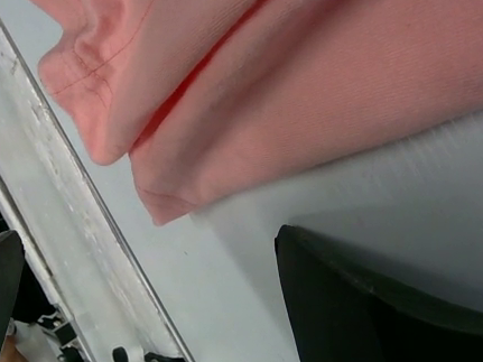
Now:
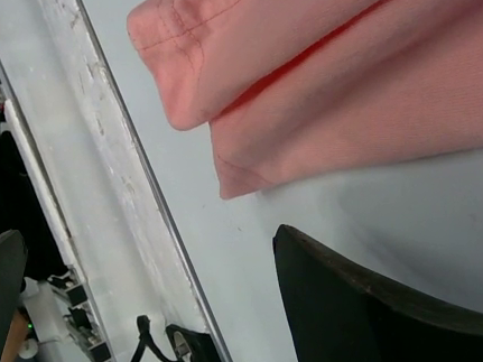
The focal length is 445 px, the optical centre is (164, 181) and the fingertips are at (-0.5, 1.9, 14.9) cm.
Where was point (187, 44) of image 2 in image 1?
[95, 84]
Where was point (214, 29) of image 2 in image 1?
[116, 68]
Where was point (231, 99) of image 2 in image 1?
[137, 132]
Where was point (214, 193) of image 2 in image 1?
[149, 221]
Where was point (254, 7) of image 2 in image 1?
[141, 44]
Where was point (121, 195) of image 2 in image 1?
[83, 231]
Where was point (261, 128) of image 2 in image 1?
[166, 157]
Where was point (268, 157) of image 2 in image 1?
[185, 181]
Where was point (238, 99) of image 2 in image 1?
[143, 131]
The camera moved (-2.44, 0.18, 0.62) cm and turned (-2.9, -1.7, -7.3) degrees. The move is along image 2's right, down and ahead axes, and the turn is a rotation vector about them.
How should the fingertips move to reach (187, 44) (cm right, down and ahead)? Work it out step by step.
Match in image 1: (95, 84)
Lens distortion: small
Without the rotation = (95, 84) rotated by (2.9, 1.7, 7.3) degrees = (122, 53)
Shift in x = 122 − 187 = -65 px
Pixels from centre = 122 − 164 = -42 px
Depth = (focal length × move right − pixels from centre × move ahead) ÷ shift = (445 × (-2.44) − (-42) × 0.62) ÷ (-65) = (-1085.8 − (-26.04)) ÷ (-65) = -1059.76 ÷ (-65) = 16.3 cm
Right of the camera = (x − centre x) × depth ÷ focal length = (187 − 164) × 16.3 ÷ 445 = 0.8 cm
Down from the camera = (y − centre y) × depth ÷ focal length = (44 − 181) × 16.3 ÷ 445 = -5.0 cm
From the fingertips = (right, down, depth) − fingertips = (0.8, -5.0, 16.3) − (-0.5, 1.9, 14.9) = (1.3, -6.9, 1.4) cm
Between the fingers? no
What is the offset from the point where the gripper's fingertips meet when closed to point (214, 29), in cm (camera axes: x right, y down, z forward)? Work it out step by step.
Match in image 1: (116, 68)
Lens distortion: small
Without the rotation = (116, 68) rotated by (2.9, 1.7, 7.3) degrees = (145, 40)
Shift in x = 145 − 214 = -69 px
Pixels from centre = 145 − 164 = -19 px
Depth = (focal length × move right − pixels from centre × move ahead) ÷ shift = (445 × (-2.44) − (-19) × 0.62) ÷ (-69) = (-1085.8 − (-11.78)) ÷ (-69) = -1074.02 ÷ (-69) = 15.6 cm
Right of the camera = (x − centre x) × depth ÷ focal length = (214 − 164) × 15.6 ÷ 445 = 1.8 cm
Down from the camera = (y − centre y) × depth ÷ focal length = (29 − 181) × 15.6 ÷ 445 = -5.3 cm
From the fingertips = (right, down, depth) − fingertips = (1.8, -5.3, 15.6) − (-0.5, 1.9, 14.9) = (2.3, -7.2, 0.7) cm
Between the fingers? no
